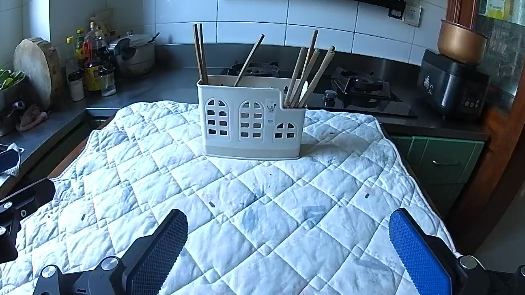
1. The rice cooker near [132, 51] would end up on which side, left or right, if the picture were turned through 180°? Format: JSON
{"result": "right"}
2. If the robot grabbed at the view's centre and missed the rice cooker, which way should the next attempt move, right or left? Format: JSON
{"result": "left"}
